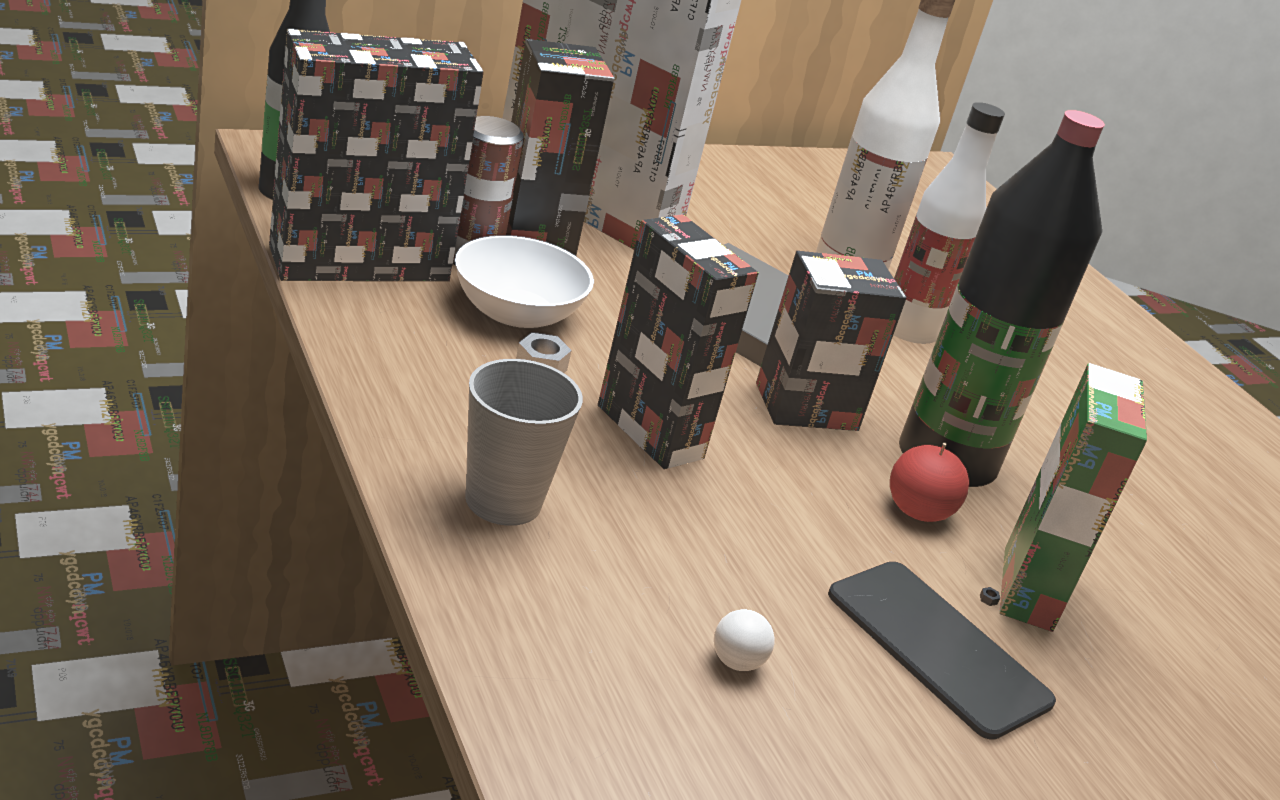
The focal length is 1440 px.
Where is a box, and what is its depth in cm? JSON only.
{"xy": [829, 340], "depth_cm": 117.2}
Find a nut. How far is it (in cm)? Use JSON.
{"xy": [545, 351], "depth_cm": 121.6}
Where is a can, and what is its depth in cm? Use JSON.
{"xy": [489, 180], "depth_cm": 127.0}
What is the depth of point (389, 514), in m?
1.006
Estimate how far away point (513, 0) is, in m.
1.540
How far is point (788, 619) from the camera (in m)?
1.003
